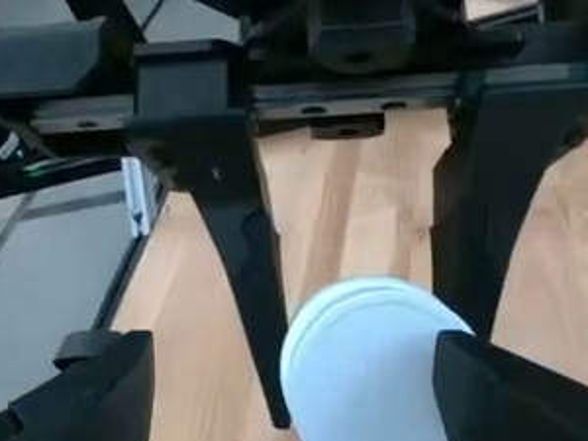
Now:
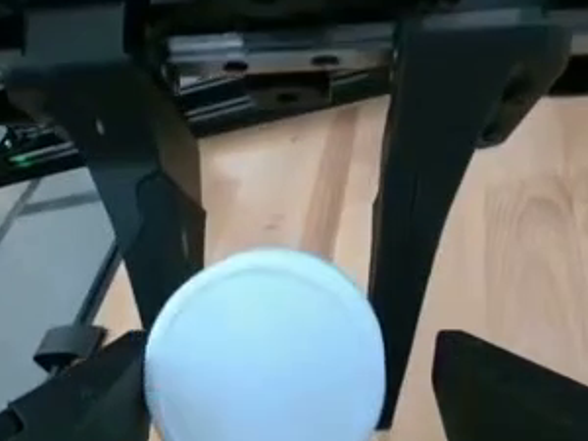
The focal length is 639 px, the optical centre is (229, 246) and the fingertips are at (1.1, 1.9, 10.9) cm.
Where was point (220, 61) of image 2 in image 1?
[299, 106]
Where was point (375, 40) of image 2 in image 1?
[439, 88]
